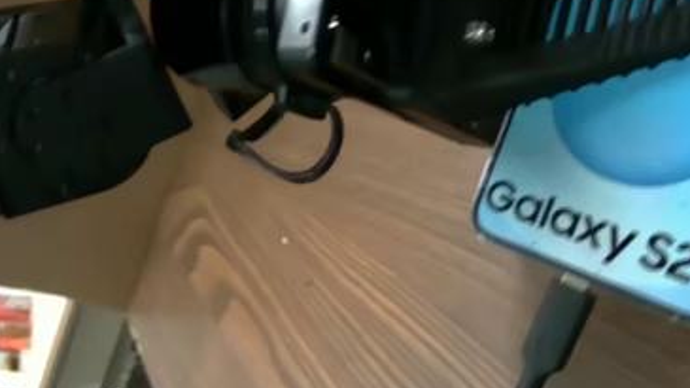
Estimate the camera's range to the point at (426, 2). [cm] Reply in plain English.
The point at (426, 2) sits 16.4 centimetres from the camera.
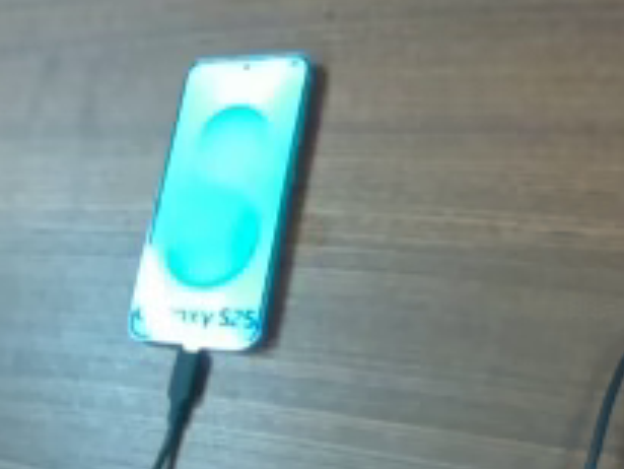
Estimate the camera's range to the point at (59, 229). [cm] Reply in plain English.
The point at (59, 229) sits 51.0 centimetres from the camera.
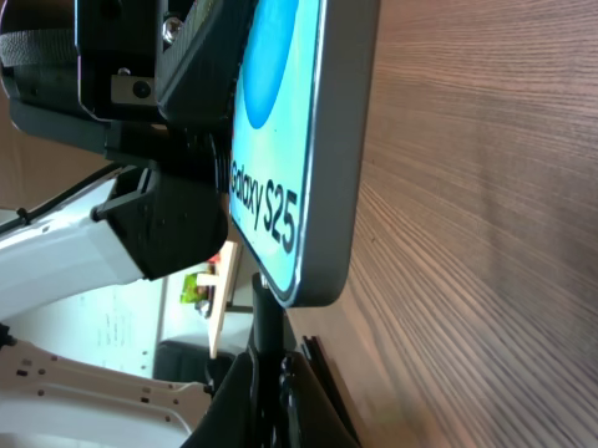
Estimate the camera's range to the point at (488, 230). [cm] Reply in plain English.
The point at (488, 230) sits 28.9 centimetres from the camera.
